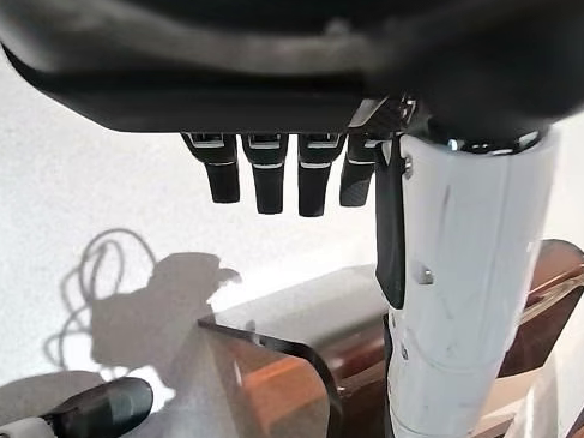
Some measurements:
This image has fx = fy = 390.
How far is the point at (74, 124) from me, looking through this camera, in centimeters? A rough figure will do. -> About 57 centimeters
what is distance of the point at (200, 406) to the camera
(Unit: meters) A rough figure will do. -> About 0.49 meters
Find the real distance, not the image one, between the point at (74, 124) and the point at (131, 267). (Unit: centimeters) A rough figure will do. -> About 23 centimeters
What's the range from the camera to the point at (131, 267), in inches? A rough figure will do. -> About 21 inches
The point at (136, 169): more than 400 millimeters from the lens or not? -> Yes
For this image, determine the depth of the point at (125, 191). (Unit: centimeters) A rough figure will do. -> About 56 centimeters
